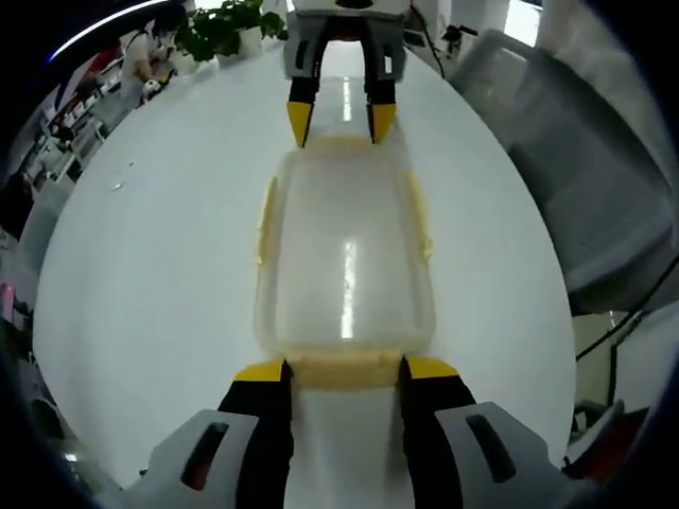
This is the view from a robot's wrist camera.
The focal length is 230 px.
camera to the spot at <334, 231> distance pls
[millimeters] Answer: 166 millimeters
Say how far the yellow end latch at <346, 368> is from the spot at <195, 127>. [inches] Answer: 15.4 inches
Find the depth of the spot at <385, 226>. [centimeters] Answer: 16.7 centimeters
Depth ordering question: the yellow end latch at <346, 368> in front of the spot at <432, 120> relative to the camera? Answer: Yep
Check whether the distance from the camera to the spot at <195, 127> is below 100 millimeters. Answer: Nope
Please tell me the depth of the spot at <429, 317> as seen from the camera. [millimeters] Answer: 137 millimeters
